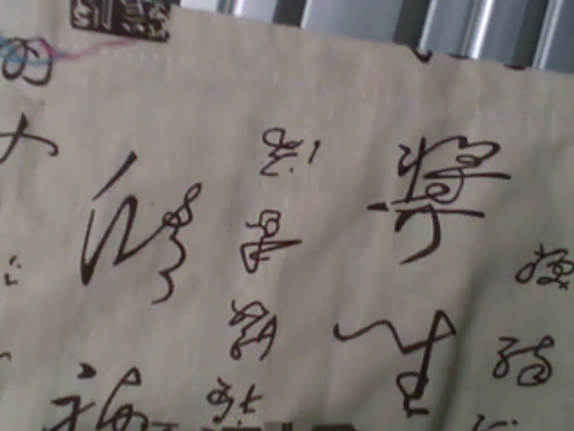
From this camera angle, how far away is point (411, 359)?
0.869 feet

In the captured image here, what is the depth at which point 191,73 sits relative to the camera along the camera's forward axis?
0.27 meters

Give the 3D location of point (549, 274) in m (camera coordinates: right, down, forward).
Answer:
(0.086, 0.019, 0.268)

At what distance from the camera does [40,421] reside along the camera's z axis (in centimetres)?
26.6

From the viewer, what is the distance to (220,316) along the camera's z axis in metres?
0.27

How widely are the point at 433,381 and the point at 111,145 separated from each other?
129 millimetres

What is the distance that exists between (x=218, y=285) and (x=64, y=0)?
0.338 feet

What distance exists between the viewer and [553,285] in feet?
0.88

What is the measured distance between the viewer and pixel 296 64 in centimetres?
26.5

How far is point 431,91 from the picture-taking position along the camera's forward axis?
266 millimetres

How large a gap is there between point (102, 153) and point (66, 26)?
4.2cm

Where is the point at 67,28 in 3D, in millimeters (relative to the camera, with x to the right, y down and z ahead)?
(-70, -60, 262)

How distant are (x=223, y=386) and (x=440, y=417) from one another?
71mm

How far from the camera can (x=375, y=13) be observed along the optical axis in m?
0.27

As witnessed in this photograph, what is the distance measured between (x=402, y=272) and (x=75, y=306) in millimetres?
107

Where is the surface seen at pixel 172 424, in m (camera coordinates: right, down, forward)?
(-0.037, 0.068, 0.266)

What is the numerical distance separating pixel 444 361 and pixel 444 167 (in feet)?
0.21

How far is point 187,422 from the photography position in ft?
0.87
